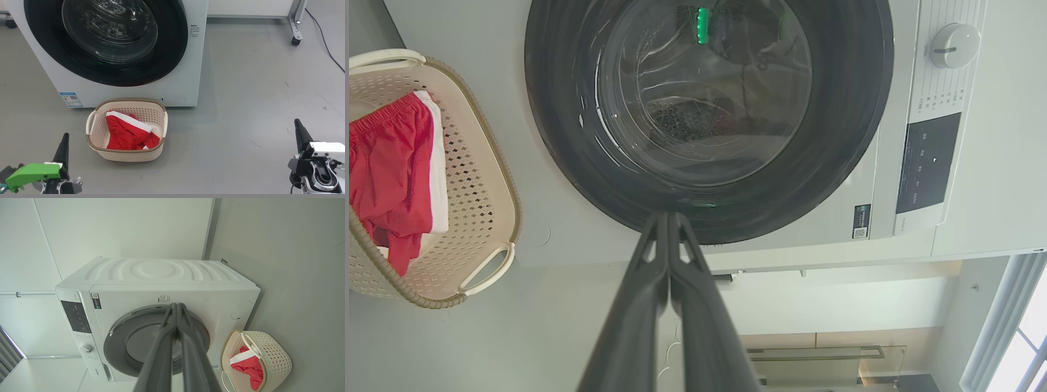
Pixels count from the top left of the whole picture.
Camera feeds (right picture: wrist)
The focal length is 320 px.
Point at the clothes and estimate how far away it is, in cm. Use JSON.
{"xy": [384, 177], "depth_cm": 36.1}
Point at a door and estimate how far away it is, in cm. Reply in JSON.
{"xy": [557, 99], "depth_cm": 42.2}
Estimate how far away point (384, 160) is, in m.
0.364
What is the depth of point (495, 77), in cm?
47.0
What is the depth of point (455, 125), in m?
0.451
